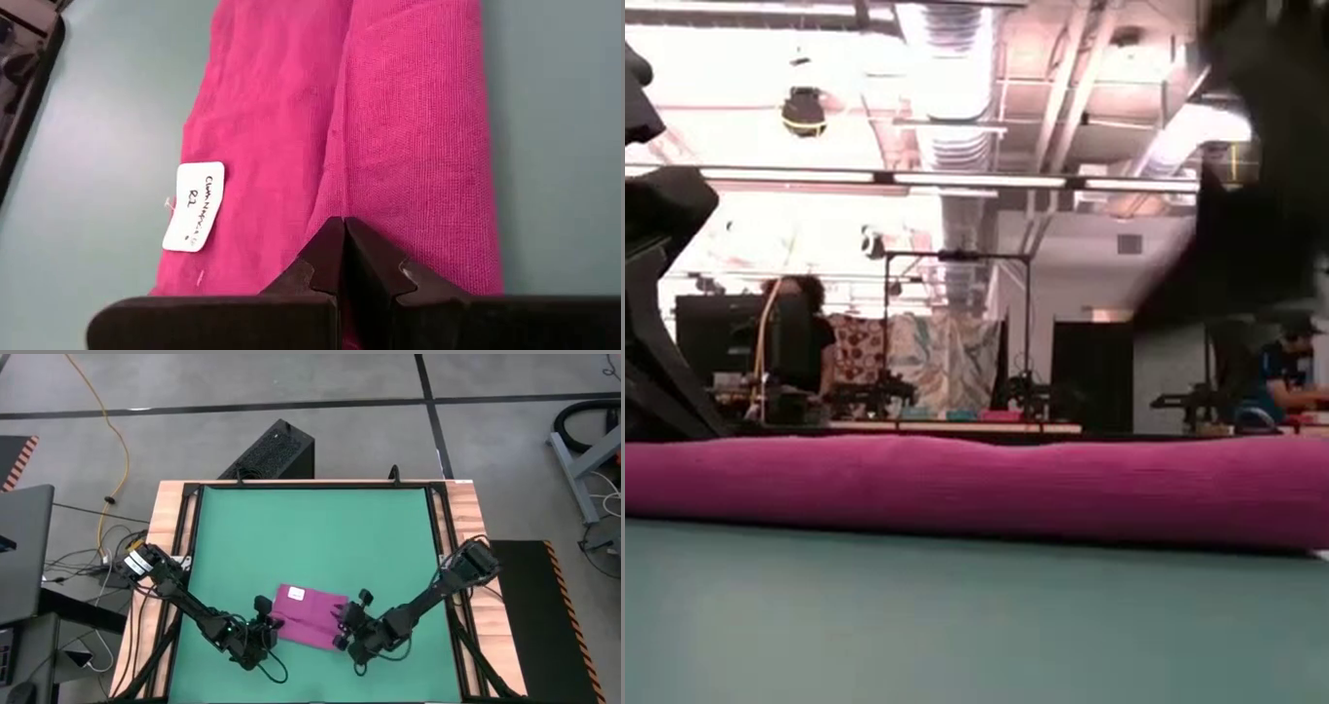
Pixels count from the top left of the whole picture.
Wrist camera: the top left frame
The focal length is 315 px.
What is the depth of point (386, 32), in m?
0.127
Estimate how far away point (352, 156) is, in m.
0.117
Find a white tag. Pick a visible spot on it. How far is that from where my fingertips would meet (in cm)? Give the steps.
Where the fingertips would meet: pixel (342, 233), depth: about 11.0 cm
White tag: pixel (194, 206), depth: about 16.7 cm
Forward = object depth - fingertip depth = 16.7 - 11.0 = 5.7 cm
Right of the fingertips: about -7.3 cm
Down from the fingertips: about -0.4 cm
Straight-line distance = sqrt(forward^2 + right^2 + down^2) = sqrt(5.7^2 + (-7.3)^2 + (-0.4)^2) = 9.3 cm
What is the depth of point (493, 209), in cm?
9.1
